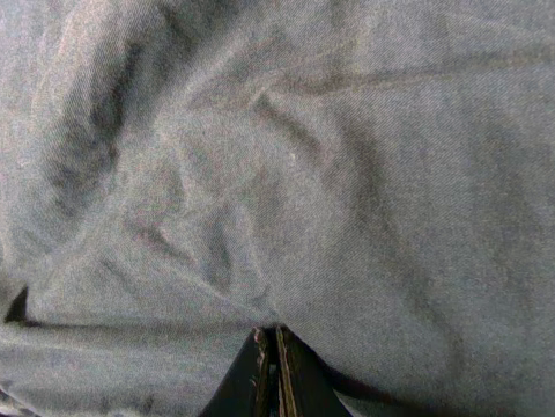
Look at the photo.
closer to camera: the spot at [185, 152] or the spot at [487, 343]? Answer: the spot at [487, 343]
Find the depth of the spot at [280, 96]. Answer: 8.6 cm
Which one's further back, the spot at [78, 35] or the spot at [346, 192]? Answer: the spot at [78, 35]
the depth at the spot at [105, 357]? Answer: 12.3 cm
